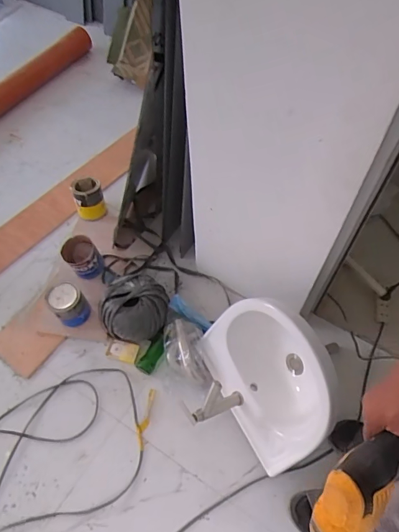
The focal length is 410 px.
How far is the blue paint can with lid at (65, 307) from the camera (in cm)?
126.4
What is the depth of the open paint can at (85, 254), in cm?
134.0
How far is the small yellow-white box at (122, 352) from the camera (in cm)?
125.1
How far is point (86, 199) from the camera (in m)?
1.419
